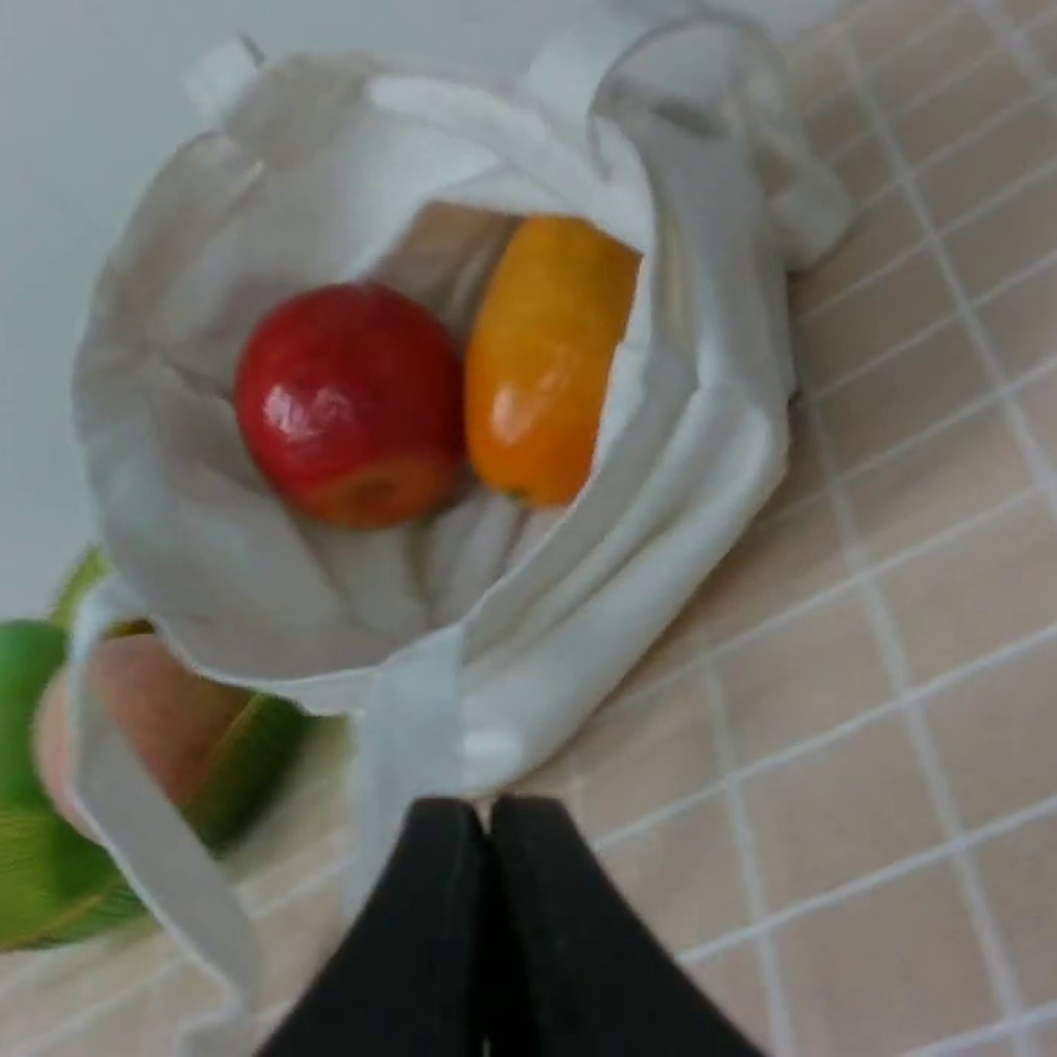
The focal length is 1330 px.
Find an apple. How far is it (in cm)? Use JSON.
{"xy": [350, 376], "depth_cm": 42.5}
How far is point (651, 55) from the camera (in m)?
0.349
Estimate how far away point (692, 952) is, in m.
0.310
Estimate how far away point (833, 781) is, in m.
0.308
